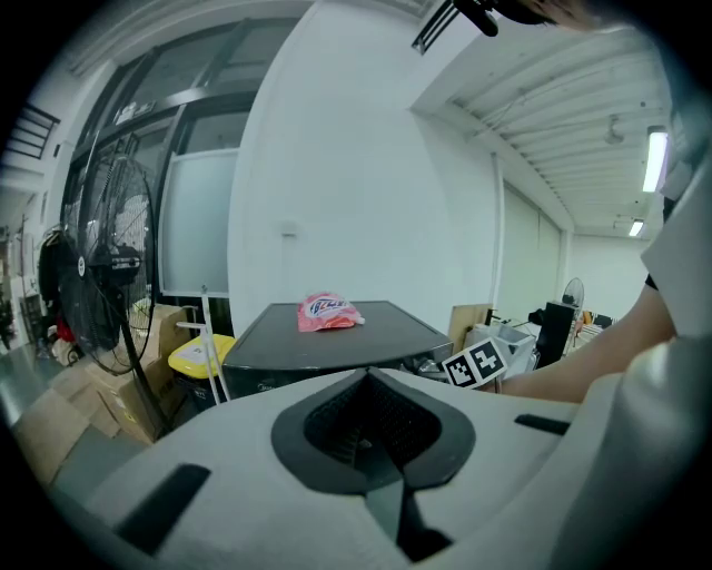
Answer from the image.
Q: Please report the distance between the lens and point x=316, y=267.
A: 101.9cm
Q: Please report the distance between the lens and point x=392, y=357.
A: 37.5cm
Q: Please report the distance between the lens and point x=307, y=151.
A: 87.0cm
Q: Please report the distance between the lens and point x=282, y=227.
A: 92.3cm
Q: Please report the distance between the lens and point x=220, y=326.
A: 115.1cm
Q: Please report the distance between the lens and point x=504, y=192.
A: 158.1cm
